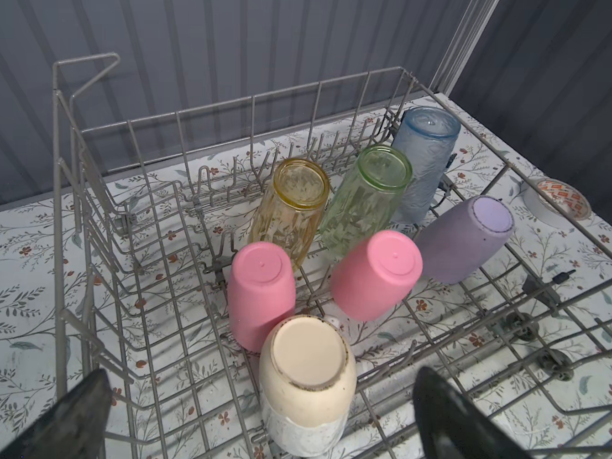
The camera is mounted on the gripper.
**Placing a thin print of this photo face down on a lightbox and looking down through the paper, which side would the lilac tumbler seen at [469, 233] appear on: right or left?**
Left.

**When the lilac tumbler is pulled away from the pink cup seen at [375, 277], which side of the lilac tumbler goes first, right or left?**
Right.

**From the wrist camera's view, which side of the cream mug faces away from the gripper: right or left?**
Right.

